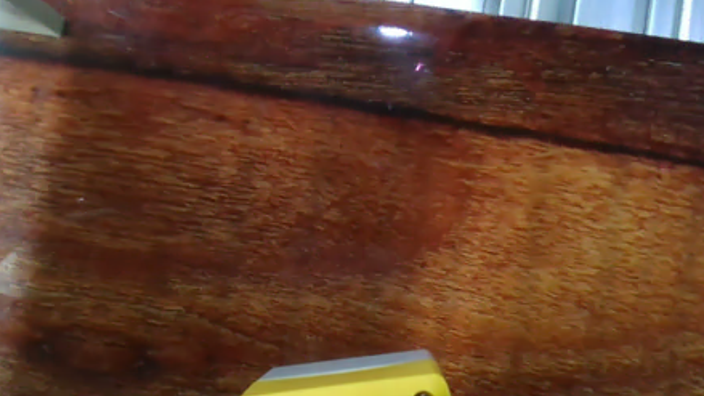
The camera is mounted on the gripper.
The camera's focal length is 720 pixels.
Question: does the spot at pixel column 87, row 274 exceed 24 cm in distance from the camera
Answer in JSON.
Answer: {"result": true}

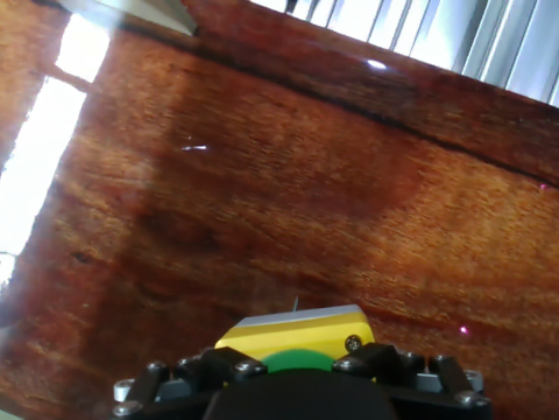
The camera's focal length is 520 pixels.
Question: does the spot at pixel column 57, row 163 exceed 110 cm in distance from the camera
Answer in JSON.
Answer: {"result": false}

